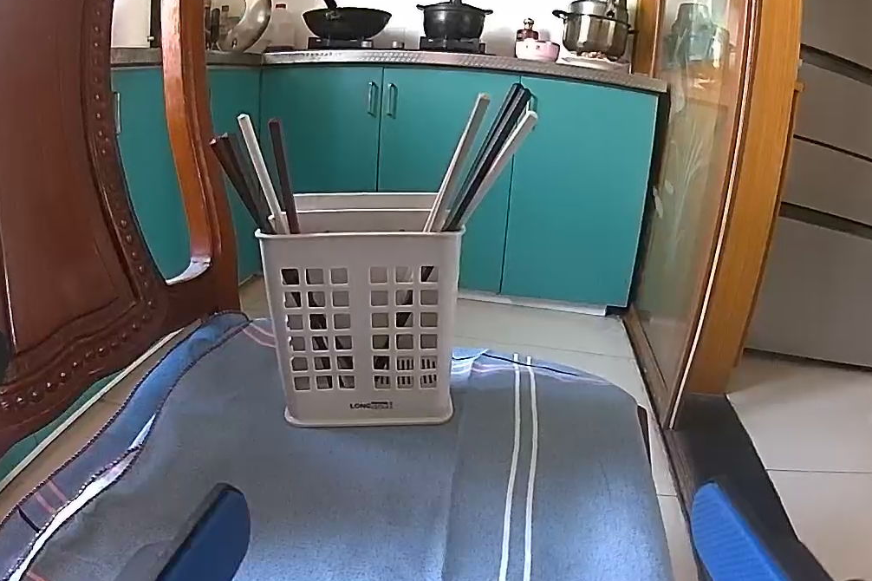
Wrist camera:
Which side should I shove the grey fridge @ [869, 55] from, right or left, so it slides out of the frame across the closer side edge? -> Left
If you push the grey fridge @ [869, 55] toward the centre of the photo, on which side of it are you, left or right? -> Right
